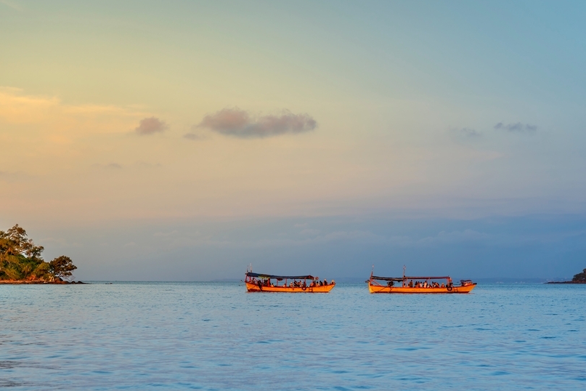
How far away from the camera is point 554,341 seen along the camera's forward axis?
2834cm

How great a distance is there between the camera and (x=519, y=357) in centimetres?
2208

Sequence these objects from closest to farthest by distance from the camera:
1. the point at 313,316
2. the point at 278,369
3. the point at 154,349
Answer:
the point at 278,369 → the point at 154,349 → the point at 313,316

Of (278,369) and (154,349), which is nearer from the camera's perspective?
(278,369)

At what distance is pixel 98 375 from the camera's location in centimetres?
1639

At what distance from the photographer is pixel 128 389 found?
47.3 feet

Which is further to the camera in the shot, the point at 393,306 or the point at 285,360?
the point at 393,306

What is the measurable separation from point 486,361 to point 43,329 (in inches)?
823

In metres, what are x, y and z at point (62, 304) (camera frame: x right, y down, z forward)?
(-21.79, 10.25, 57.51)

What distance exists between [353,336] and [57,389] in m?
17.2

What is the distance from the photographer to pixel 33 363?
18.3 meters

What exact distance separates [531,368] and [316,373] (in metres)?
7.07

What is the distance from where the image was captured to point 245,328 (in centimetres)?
3326

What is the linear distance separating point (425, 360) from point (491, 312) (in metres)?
35.4

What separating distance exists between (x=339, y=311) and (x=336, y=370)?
115 feet

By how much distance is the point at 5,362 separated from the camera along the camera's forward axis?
724 inches

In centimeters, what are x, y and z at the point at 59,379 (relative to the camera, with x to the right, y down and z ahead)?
(-598, 471, 1554)

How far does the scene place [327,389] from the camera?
49.1 feet

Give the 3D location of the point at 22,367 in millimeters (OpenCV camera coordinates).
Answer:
(-7790, 4941, 17451)

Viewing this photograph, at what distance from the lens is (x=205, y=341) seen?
1000 inches

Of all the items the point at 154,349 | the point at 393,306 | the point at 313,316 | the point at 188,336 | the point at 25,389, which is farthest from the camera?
the point at 393,306

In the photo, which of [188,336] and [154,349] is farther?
[188,336]

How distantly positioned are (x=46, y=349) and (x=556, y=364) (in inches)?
691
